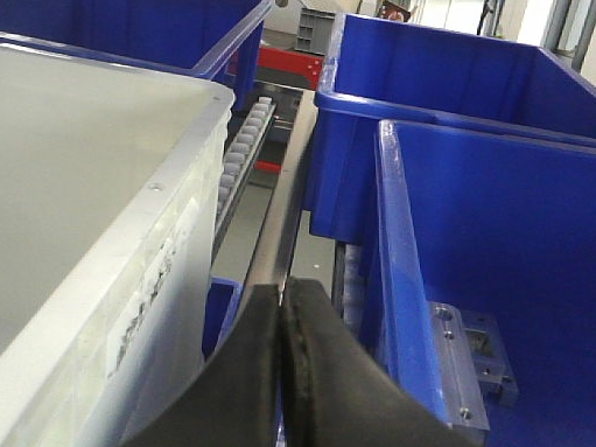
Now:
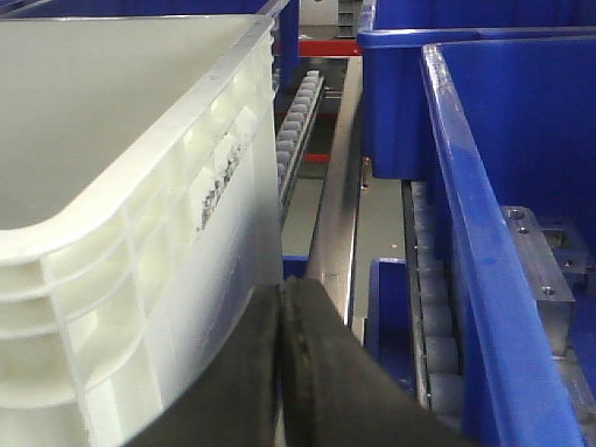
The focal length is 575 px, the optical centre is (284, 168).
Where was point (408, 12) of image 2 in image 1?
[368, 61]
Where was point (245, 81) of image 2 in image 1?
[193, 175]
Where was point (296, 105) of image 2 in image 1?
[243, 135]
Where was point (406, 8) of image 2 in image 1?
[366, 58]
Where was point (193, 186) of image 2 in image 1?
[113, 329]
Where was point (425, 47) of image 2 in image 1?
[381, 124]
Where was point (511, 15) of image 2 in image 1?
[465, 79]
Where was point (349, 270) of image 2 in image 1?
hidden
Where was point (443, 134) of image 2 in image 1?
[389, 256]
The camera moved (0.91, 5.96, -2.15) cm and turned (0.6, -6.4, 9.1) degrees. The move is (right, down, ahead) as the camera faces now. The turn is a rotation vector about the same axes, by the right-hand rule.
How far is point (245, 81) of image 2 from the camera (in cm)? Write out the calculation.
In image 1: (193, 175)
Lens distortion: small
With the camera's turn undone = (193, 175) rotated by (-0.6, 6.4, -9.1) degrees = (260, 190)
Disparity in y = 190 - 81 = 109 px
Pixels from centre = 190 - 168 = 22 px
Depth = (focal length * move down - pixels from centre * move ahead) / disparity = (575 * 5.96 - 22 * (-2.15)) / 109 = (3427 - (-47.3)) / 109 = 3474.3 / 109 = 31.9 cm
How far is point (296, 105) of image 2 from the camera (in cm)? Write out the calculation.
In image 1: (243, 135)
Lens distortion: small
With the camera's turn undone = (243, 135) rotated by (-0.6, 6.4, -9.1) degrees = (303, 143)
Disparity in y = 143 - 105 = 38 px
Pixels from centre = 143 - 168 = -25 px
Depth = (focal length * move down - pixels from centre * move ahead) / disparity = (575 * 5.96 - (-25) * (-2.15)) / 38 = (3427 - 53.75) / 38 = 3373.25 / 38 = 88.8 cm
